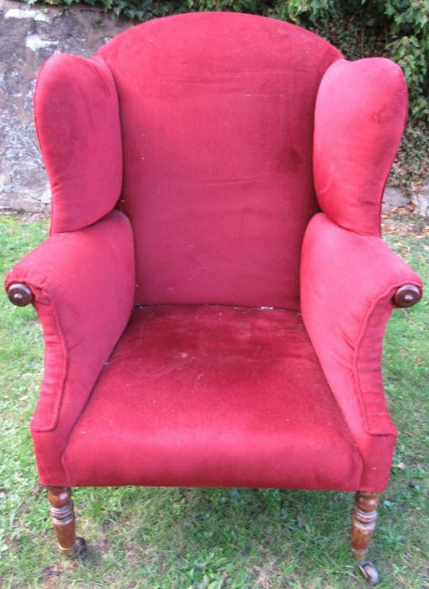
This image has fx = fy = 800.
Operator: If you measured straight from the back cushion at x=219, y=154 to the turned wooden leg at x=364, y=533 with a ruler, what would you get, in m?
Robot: 0.896 m
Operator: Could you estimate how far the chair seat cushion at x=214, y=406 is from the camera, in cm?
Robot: 150.4 cm
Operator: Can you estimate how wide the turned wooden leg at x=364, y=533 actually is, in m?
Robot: 0.041 m
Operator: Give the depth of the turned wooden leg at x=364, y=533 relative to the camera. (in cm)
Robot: 155.9 cm
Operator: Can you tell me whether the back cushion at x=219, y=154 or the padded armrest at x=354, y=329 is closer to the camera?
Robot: The padded armrest
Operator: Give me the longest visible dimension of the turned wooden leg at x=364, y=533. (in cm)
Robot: 18.1 cm
